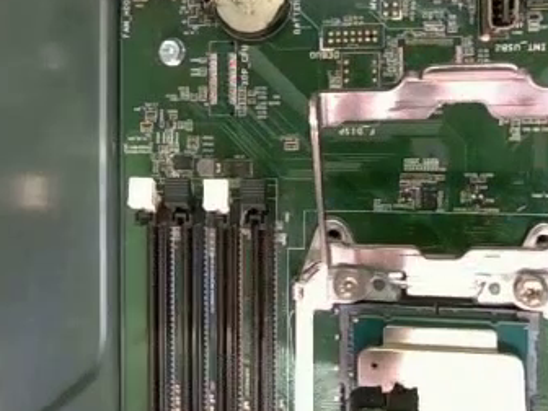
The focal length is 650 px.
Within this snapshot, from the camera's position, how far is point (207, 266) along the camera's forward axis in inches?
7.28

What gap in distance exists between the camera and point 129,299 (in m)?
0.190

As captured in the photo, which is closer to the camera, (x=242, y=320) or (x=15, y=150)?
(x=15, y=150)

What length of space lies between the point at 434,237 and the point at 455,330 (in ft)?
0.081

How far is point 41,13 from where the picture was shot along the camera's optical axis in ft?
0.485

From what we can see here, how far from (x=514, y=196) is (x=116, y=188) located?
11.1 cm

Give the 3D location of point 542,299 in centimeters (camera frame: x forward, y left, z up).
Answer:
(17.0, -6.8, -2.4)

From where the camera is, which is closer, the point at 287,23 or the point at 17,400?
the point at 17,400

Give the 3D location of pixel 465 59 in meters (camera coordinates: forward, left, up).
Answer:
(0.173, -0.051, 0.039)

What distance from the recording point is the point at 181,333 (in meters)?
0.189

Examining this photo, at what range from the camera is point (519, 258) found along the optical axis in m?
0.169

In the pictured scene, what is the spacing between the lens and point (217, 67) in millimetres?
183

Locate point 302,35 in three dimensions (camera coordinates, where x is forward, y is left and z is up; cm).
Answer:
(17.9, -0.8, 4.8)

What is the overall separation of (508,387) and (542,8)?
0.098 meters

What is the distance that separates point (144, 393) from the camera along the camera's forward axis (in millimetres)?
194

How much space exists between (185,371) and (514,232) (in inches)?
3.92

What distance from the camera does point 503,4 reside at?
0.159 m

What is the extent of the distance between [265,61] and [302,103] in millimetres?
16

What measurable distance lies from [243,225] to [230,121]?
0.031m

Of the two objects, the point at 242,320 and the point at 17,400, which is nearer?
the point at 17,400

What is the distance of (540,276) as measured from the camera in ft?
0.557
